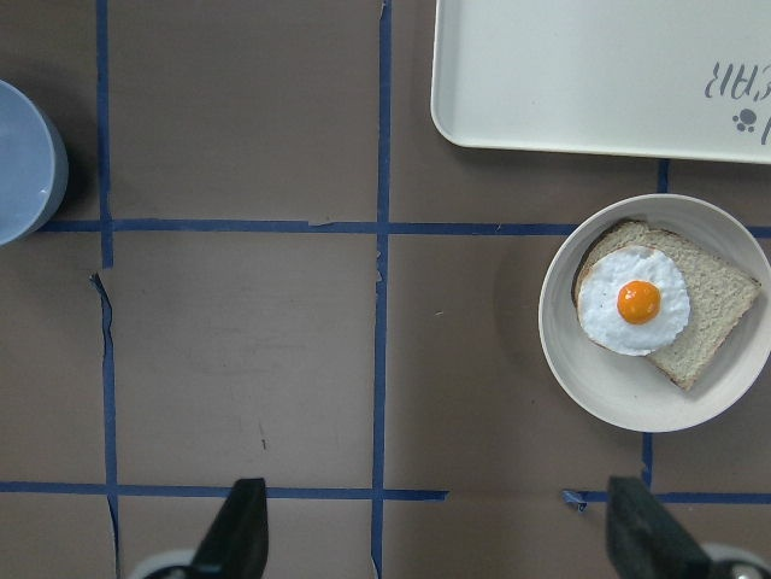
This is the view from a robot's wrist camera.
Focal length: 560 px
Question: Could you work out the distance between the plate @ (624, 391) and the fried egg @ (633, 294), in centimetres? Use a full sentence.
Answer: The straight-line distance between the plate @ (624, 391) and the fried egg @ (633, 294) is 9.2 centimeters.

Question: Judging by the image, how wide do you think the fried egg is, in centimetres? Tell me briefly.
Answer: The fried egg is approximately 9.1 centimeters in width.

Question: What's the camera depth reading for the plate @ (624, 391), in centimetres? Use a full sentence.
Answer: From the look of it, the plate @ (624, 391) is 48.9 centimeters from the camera.

